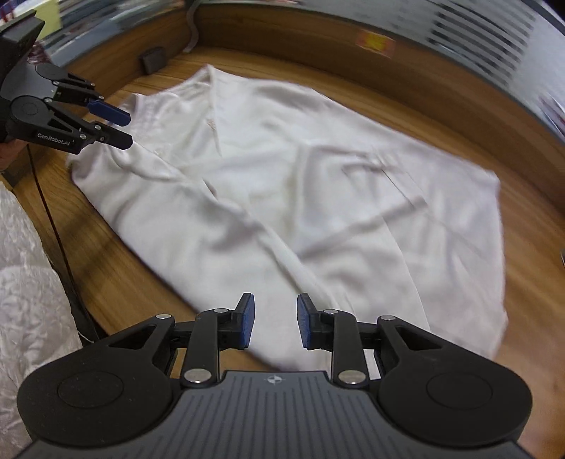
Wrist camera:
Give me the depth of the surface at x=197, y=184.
281 mm.
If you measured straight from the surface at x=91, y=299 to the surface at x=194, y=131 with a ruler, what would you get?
247 mm.
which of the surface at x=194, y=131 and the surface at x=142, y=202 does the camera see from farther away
The surface at x=194, y=131.
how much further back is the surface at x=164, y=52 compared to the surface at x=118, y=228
187 mm.
